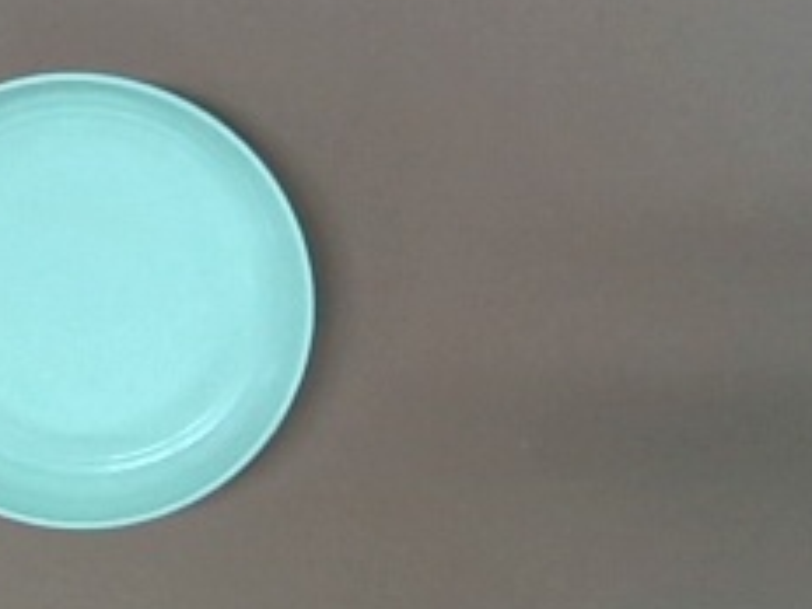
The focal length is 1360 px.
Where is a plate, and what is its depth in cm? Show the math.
Pixel: (75, 281)
Opposite edges: (77, 75), (77, 526)
Span in the image = 526 - 75 = 451 px
True span ≈ 19.7 cm
Depth = focal length · true span / span in the image = 1360 · 19.7 / 451 = 59.4 cm
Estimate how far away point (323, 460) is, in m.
0.605
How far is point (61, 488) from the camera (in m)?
0.595
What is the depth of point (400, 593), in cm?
61.6
